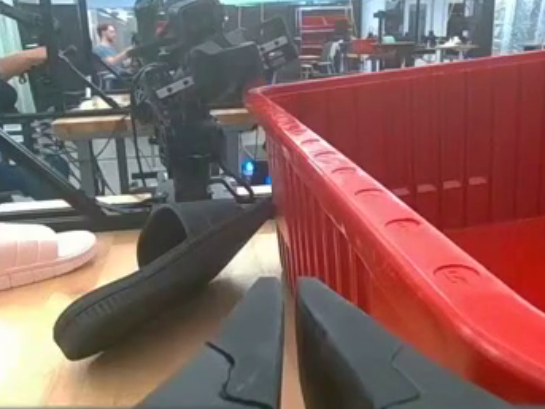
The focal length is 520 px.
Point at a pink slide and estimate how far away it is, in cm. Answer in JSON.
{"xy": [21, 253], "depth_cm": 60.0}
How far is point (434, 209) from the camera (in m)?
0.641
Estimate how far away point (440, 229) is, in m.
0.649
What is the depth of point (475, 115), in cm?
61.4
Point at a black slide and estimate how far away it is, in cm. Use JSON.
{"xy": [199, 231], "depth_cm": 48.7}
